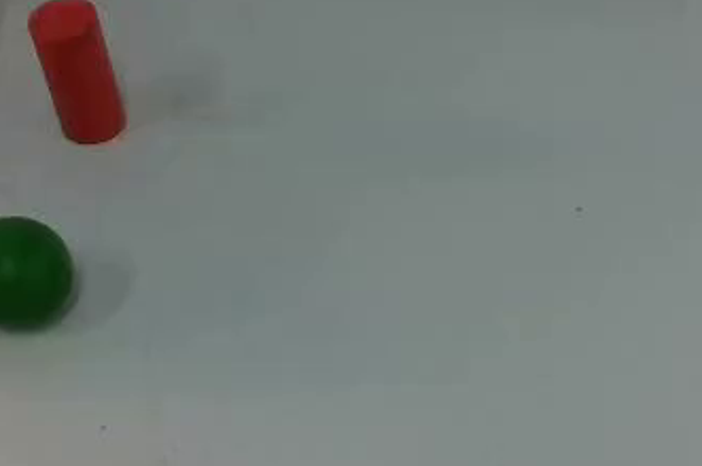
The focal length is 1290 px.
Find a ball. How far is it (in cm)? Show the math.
Pixel: (11, 267)
Endpoints: (13, 217), (13, 329)
Size in the image = 329 - 217 = 112 px
Actual size ≈ 4.3 cm
Depth = focal length × actual size / size in the image = 1290 × 4.3 / 112 = 49.5 cm
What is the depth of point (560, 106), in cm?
59.2
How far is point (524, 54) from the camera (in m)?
0.62
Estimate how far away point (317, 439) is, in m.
0.48
